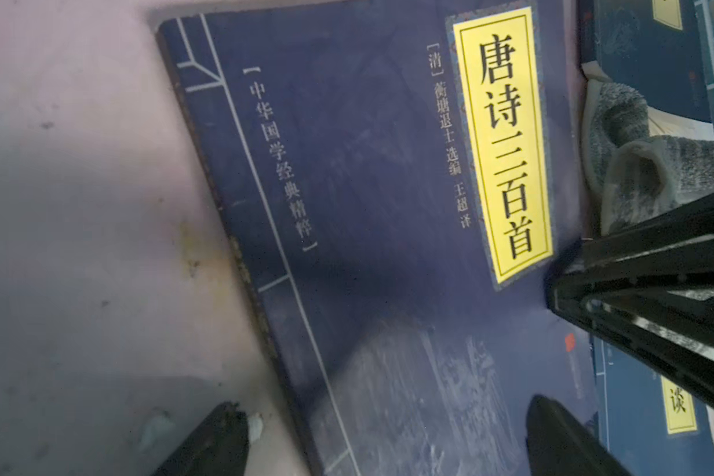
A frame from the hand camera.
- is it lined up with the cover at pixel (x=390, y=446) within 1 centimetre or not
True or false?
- false
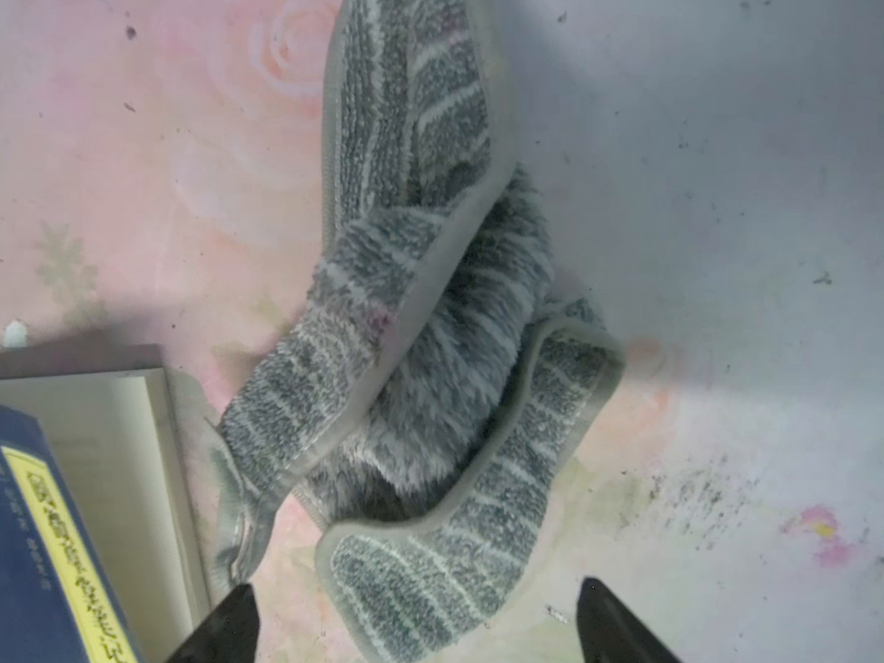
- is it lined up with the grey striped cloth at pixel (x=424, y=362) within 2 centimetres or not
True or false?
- false
